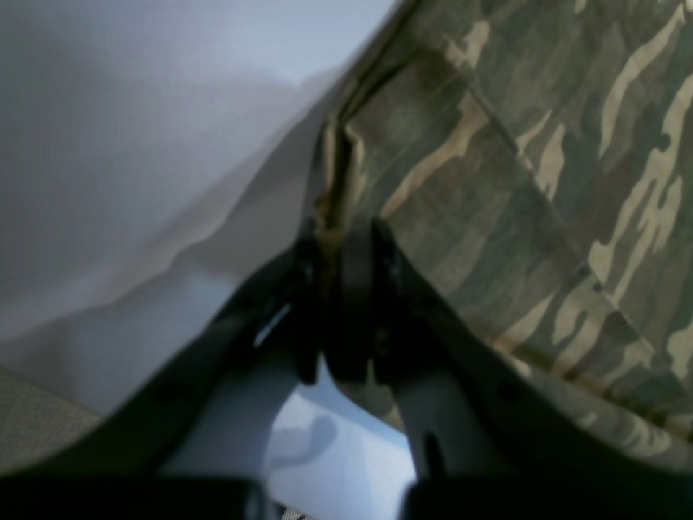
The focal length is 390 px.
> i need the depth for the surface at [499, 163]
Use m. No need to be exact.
About 0.15 metres
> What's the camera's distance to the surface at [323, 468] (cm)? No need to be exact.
About 14 centimetres
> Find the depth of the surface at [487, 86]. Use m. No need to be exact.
About 0.15 metres
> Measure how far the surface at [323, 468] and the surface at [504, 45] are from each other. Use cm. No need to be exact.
About 17 centimetres
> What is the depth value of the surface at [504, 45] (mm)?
About 152 millimetres
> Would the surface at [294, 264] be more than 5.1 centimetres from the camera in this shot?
Yep
